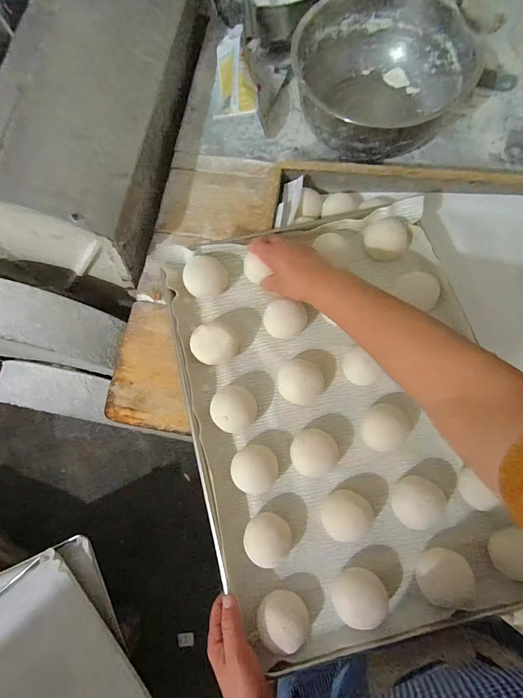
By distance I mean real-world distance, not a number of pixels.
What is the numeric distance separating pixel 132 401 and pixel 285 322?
28.8cm

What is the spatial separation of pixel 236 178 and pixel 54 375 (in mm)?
624

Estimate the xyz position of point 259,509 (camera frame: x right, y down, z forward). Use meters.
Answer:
(-0.004, 0.219, 0.428)

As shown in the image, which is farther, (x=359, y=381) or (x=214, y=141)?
(x=214, y=141)

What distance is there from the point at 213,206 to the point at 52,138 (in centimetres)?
27.1

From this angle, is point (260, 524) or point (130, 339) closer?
point (260, 524)

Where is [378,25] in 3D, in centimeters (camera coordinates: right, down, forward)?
(22.7, -62.4, 69.4)

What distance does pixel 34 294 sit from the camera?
59.5 centimetres

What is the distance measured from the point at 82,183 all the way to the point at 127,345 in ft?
0.851

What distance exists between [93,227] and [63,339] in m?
0.225

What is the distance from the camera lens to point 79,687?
78.9 centimetres

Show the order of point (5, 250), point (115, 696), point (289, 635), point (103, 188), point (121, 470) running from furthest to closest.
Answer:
point (121, 470) > point (115, 696) > point (5, 250) > point (103, 188) > point (289, 635)

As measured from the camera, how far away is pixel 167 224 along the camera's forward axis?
2.125ft

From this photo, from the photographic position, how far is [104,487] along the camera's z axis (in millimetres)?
1221

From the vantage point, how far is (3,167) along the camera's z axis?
1.611ft

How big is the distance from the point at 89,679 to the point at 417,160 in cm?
146.0

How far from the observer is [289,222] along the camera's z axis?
22.66 inches

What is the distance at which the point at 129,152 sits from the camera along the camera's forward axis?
1.831 feet

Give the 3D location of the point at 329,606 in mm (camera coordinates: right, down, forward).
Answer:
(85, 322, 388)

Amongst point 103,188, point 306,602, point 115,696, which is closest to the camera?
point 306,602

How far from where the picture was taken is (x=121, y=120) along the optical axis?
1.842 ft

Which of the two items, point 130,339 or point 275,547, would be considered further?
point 130,339

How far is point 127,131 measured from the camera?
56.1cm
